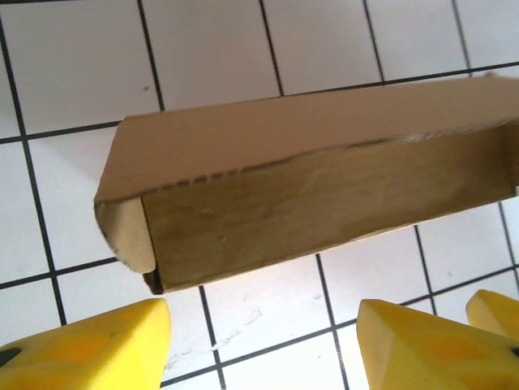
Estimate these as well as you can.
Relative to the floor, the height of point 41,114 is 0 mm.
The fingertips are 165 mm off the floor.
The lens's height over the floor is 258 mm.
